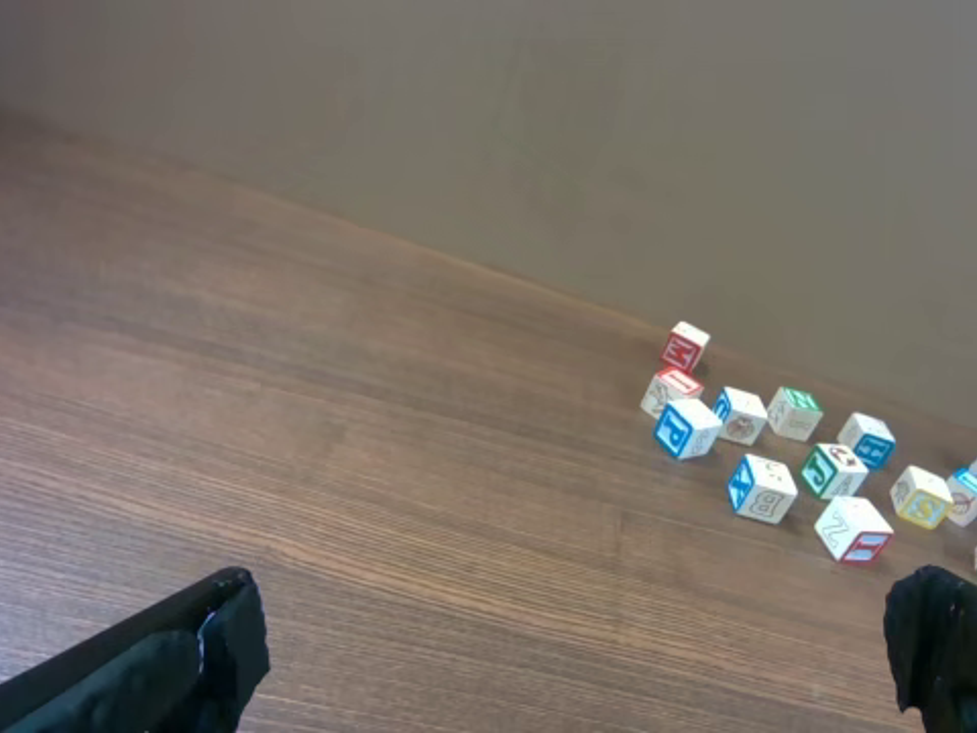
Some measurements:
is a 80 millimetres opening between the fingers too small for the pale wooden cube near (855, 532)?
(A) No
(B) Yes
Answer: A
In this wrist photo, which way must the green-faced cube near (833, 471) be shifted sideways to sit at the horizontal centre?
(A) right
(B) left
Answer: B
